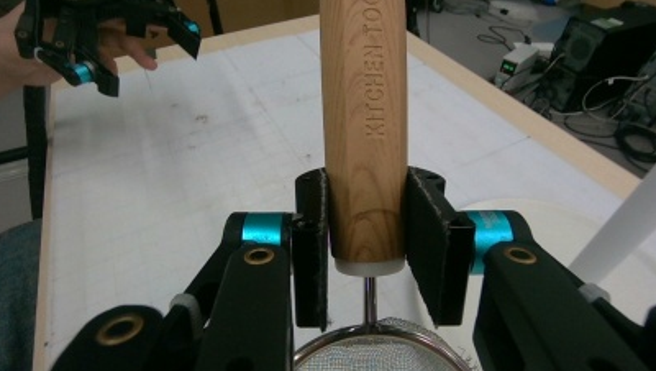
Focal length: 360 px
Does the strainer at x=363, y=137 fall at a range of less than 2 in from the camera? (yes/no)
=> No
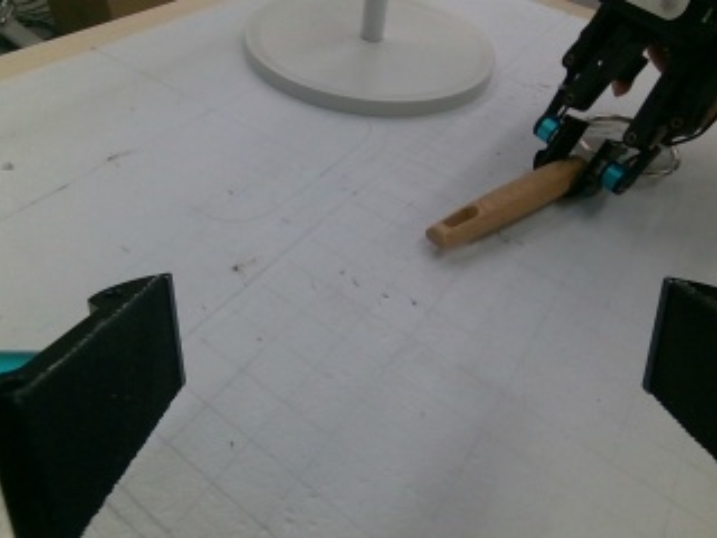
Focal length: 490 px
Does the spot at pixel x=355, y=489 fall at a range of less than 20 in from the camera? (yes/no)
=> Yes
